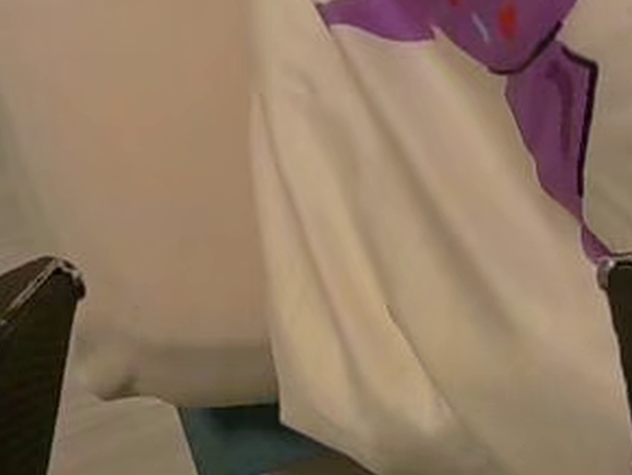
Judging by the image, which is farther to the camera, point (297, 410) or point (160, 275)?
point (160, 275)

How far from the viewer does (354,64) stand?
0.28m

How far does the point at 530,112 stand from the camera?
210 mm

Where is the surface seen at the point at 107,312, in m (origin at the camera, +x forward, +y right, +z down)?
(0.386, -0.090, 0.033)

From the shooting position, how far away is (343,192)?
0.30 m

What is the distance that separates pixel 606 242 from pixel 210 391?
0.25 m

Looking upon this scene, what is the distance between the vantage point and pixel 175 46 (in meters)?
0.37

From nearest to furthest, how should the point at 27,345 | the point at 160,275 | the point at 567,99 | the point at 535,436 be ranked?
1. the point at 27,345
2. the point at 567,99
3. the point at 535,436
4. the point at 160,275

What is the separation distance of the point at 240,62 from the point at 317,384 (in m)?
0.14

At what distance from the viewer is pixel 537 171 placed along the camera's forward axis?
0.22 metres

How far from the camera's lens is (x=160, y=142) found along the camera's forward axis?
0.37 m

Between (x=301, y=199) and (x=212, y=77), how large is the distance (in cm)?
9.2

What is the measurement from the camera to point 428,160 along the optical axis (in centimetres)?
25.2

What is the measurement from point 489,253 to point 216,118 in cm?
16.8

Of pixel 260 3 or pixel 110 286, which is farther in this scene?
pixel 110 286

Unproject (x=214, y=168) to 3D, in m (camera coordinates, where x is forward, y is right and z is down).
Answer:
(0.368, -0.042, -0.028)

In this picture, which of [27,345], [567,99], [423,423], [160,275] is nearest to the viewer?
[27,345]

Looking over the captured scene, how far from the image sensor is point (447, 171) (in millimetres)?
245

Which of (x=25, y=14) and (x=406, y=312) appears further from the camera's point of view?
(x=25, y=14)

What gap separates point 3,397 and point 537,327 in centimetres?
15.9

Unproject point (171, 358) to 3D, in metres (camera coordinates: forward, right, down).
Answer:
(0.391, -0.063, 0.053)

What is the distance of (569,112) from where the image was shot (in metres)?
0.19

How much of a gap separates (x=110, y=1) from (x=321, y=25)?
0.12 metres
